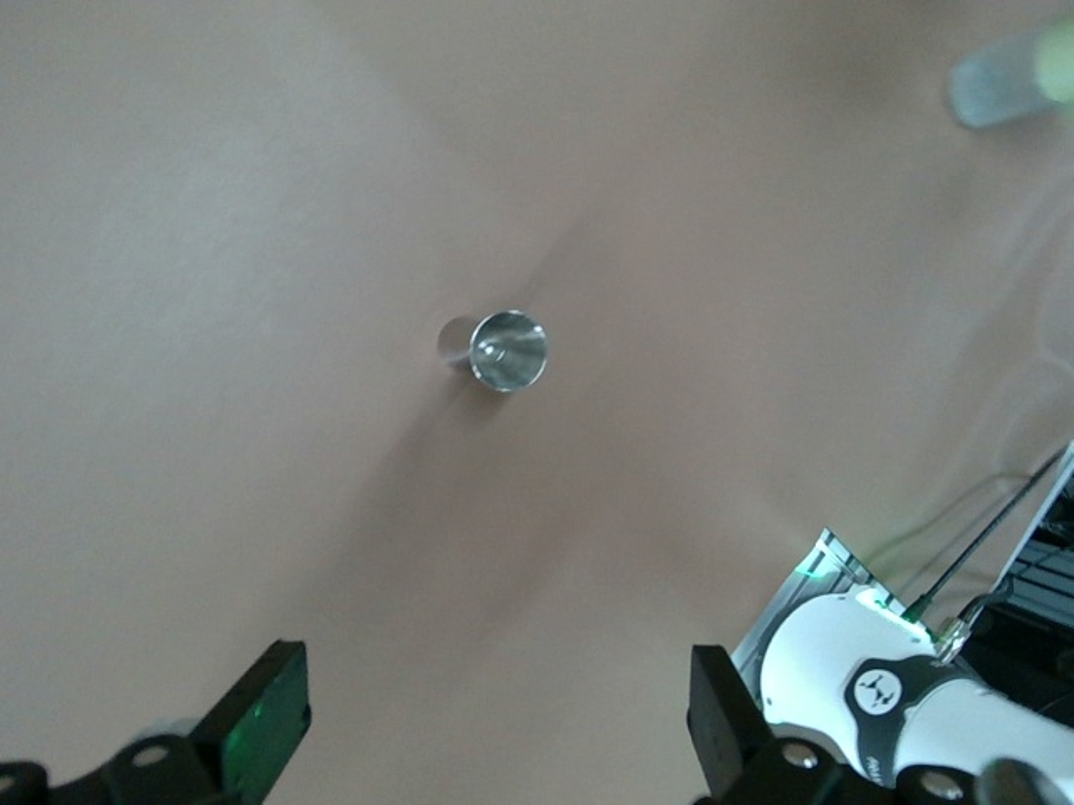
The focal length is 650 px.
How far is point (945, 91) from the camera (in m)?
0.631
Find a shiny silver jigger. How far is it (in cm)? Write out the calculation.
Position in the image: (500, 347)
Opposite edges: (489, 317), (499, 391)
Span in pixels = √((499 − 489)² + (391 − 317)²) = 75 px
Physical span ≈ 4.5 cm
Distance from the camera = focal length × physical span ÷ span in pixels = 650 × 4.5 ÷ 75 = 39.0 cm
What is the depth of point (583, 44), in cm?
49.5
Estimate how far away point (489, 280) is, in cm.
49.1
